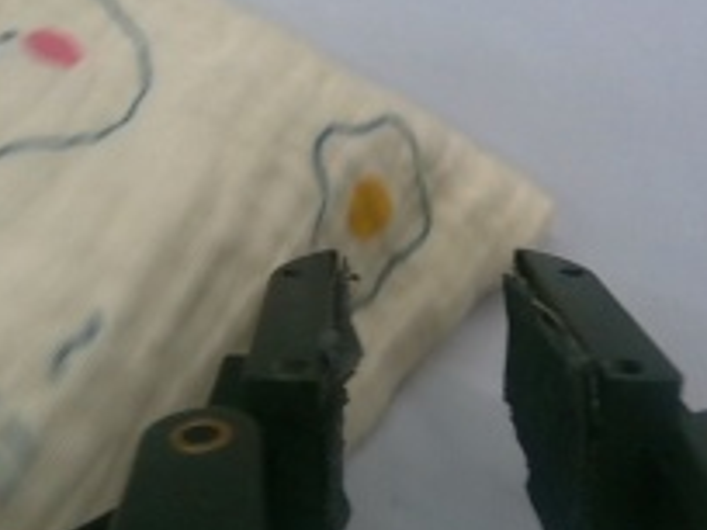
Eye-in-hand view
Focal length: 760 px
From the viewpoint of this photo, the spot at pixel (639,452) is 0.07 meters away.
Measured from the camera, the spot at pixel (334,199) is 0.13 meters away.
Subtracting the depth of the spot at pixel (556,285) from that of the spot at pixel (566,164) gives 0.06 meters.
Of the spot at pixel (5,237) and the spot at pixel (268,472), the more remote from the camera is the spot at pixel (5,237).
